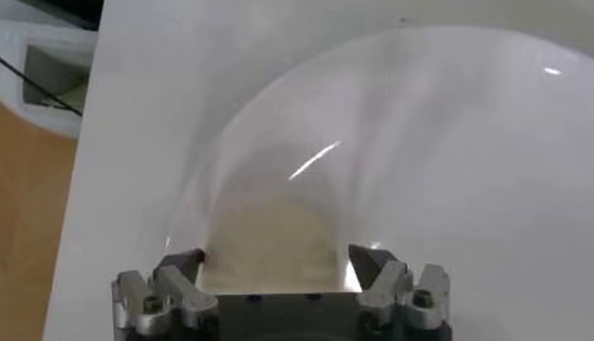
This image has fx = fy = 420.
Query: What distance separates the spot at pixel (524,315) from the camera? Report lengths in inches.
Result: About 9.7 in.
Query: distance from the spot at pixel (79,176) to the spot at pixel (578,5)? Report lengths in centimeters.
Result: About 33.3 cm.
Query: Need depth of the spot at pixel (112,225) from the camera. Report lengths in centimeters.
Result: About 26.9 cm.
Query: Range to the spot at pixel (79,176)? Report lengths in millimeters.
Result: About 272 mm.
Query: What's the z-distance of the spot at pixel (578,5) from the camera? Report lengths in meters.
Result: About 0.259 m.
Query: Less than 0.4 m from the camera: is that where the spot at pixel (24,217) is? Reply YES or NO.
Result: NO.
